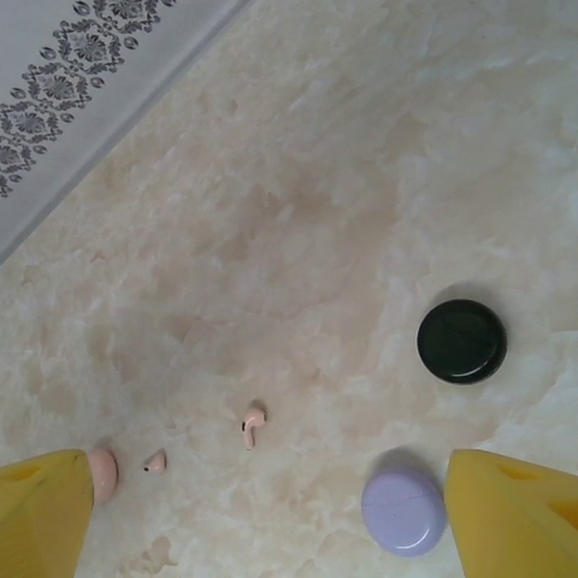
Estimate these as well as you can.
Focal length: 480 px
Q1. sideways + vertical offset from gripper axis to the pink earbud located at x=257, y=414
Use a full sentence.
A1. The in-plane displacement from the gripper axis to the pink earbud located at x=257, y=414 amounts to 0.3 inches left and 6.5 inches down.

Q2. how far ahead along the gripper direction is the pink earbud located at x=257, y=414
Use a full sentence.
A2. Moving straight along its axis, the tool tip reaches the level of the pink earbud located at x=257, y=414 after 8.4 inches.

